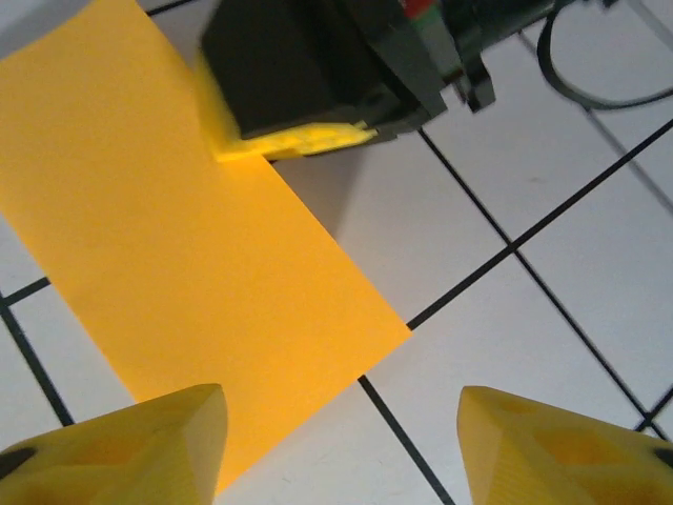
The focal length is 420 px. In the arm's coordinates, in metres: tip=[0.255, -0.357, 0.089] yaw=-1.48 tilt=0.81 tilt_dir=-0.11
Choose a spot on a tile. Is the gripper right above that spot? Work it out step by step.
Tile: pixel (389, 202)
Where the gripper would land: (305, 403)
Offset right in the picture ~ 0.040 m
Offset up in the picture ~ 0.091 m
Picture right, in the arm's axes = (cos(yaw), sin(yaw)) = (cos(-1.48), sin(-1.48)) = (0.091, -0.996)
Picture up, in the arm's axes = (-sin(yaw), cos(yaw)) = (0.996, 0.091)
Move = offset right * picture right + offset up * picture up = 0.040 * (0.091, -0.996) + 0.091 * (0.996, 0.091) = (0.094, -0.032) m
New position = tip + move = (0.255, -0.357) + (0.094, -0.032) = (0.349, -0.389) m
Distance to move = sqrt(0.094**2 + (-0.032)**2) = 0.099 m
Lined up (within 0.02 m)? 0.099 >= 0.02, so no
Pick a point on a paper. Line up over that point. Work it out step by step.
Paper: pixel (200, 274)
Where the gripper would land: (305, 403)
Offset right in the picture ~ -0.042 m
Offset up in the picture ~ 0.046 m
Picture right, in the arm's axes = (cos(yaw), sin(yaw)) = (cos(-1.48), sin(-1.48)) = (0.091, -0.996)
Picture up, in the arm's axes = (-sin(yaw), cos(yaw)) = (0.996, 0.091)
Move = offset right * picture right + offset up * picture up = -0.042 * (0.091, -0.996) + 0.046 * (0.996, 0.091) = (0.042, 0.046) m
New position = tip + move = (0.255, -0.357) + (0.042, 0.046) = (0.297, -0.311) m
Distance to move = sqrt(0.042**2 + 0.046**2) = 0.062 m
Lined up before the move (within 0.02 m)? 0.062 >= 0.02, so no
